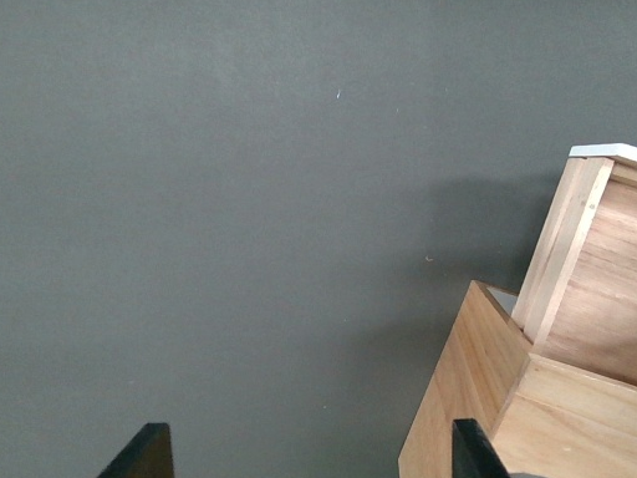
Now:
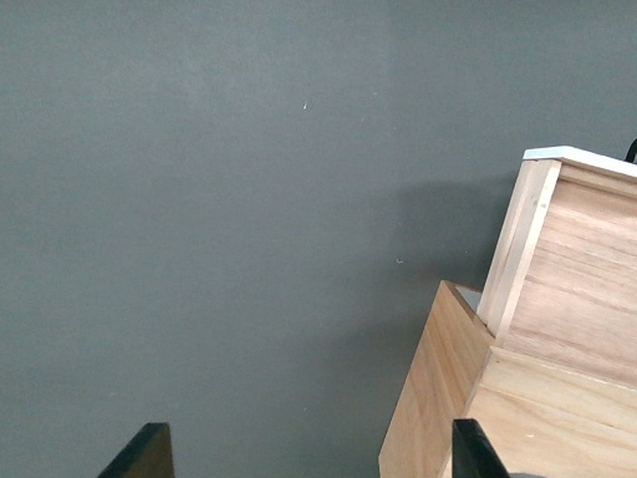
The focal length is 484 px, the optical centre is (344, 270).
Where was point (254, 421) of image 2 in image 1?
[272, 416]
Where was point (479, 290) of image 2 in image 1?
[513, 293]
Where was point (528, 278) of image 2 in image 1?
[569, 282]
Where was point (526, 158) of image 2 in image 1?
[573, 155]
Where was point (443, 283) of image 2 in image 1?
[474, 283]
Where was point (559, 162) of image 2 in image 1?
[611, 160]
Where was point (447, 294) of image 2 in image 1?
[478, 295]
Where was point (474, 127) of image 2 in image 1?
[514, 122]
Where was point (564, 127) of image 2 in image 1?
[609, 125]
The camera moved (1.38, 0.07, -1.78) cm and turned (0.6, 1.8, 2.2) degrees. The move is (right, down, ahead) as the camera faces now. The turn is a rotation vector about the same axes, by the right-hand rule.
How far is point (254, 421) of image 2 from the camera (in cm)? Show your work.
Match in image 1: (272, 416)
Lens distortion: small
Corrected for the turn = (272, 416) rotated by (-0.6, -1.8, -2.2) degrees = (262, 425)
Disparity in x = 262 - 254 = 8 px, too small to triangulate
Depth by eye ≈ 63.0 cm
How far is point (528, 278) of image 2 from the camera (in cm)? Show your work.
Match in image 1: (569, 282)
Lens distortion: small
Corrected for the turn = (569, 282) rotated by (-0.6, -1.8, -2.2) degrees = (551, 279)
Disparity in x = 551 - 528 = 23 px
Pixels from centre = 551 - 344 = 207 px
Depth = (focal length × move right - pixels from centre × move ahead) / disparity = (484 × 1.38 - 207 × (-1.78)) / 23 = (667.92 - (-368.46)) / 23 = 1036.38 / 23 = 45.1 cm
